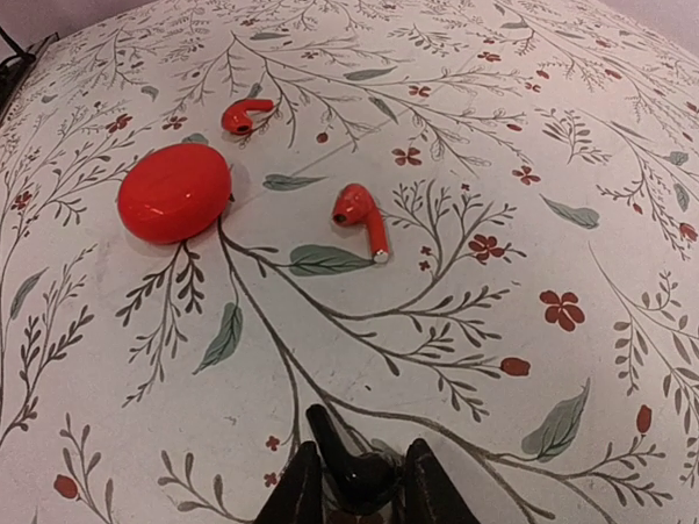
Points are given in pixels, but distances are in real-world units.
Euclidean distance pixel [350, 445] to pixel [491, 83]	214 mm
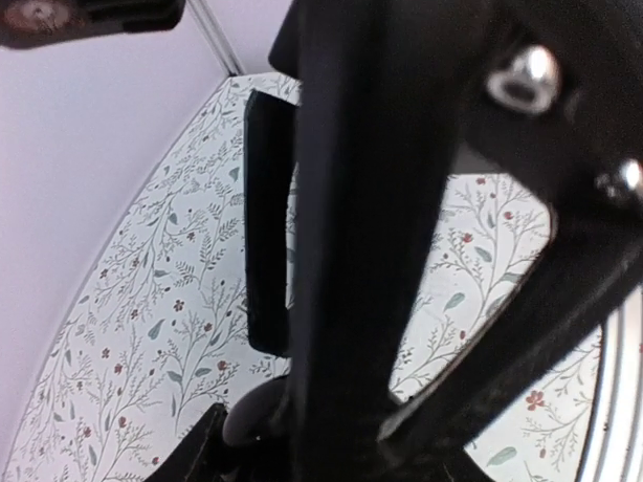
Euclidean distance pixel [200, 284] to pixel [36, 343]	350 mm
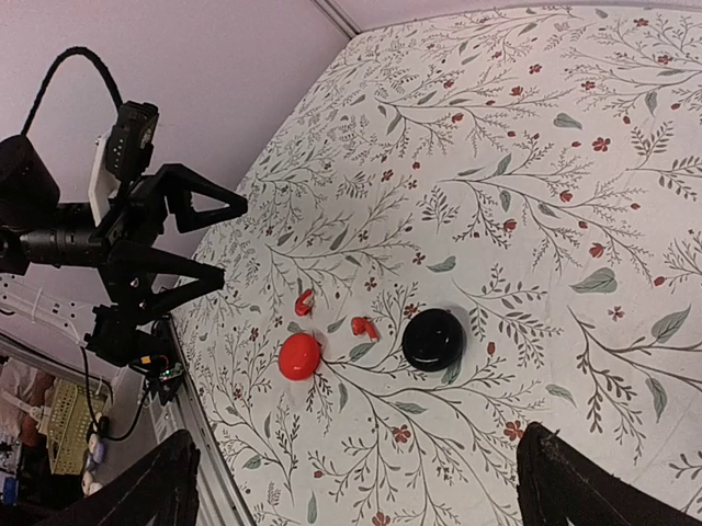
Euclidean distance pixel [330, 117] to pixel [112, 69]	445 mm
